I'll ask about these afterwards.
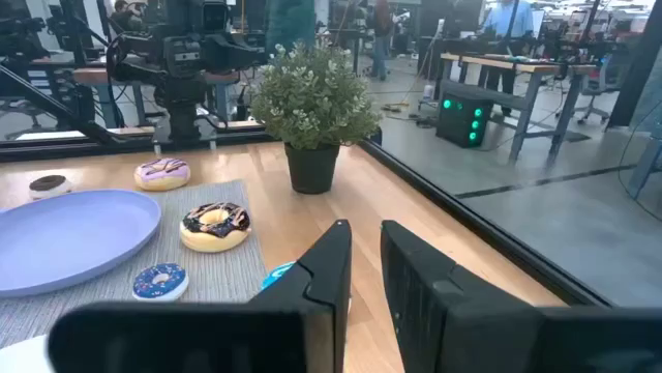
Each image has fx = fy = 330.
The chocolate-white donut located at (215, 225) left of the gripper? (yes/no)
yes
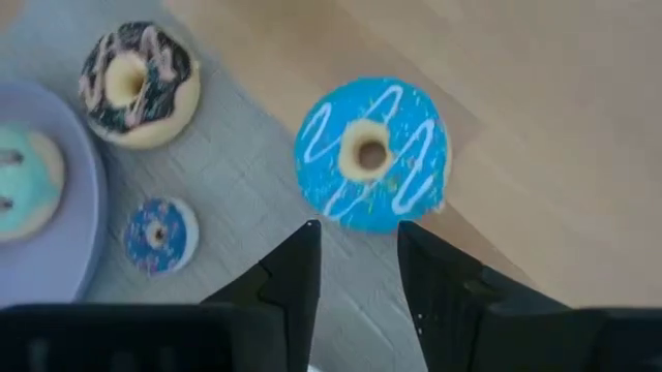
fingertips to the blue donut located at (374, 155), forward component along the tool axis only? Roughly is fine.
approx. 8 centimetres
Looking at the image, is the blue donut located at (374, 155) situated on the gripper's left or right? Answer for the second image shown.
right
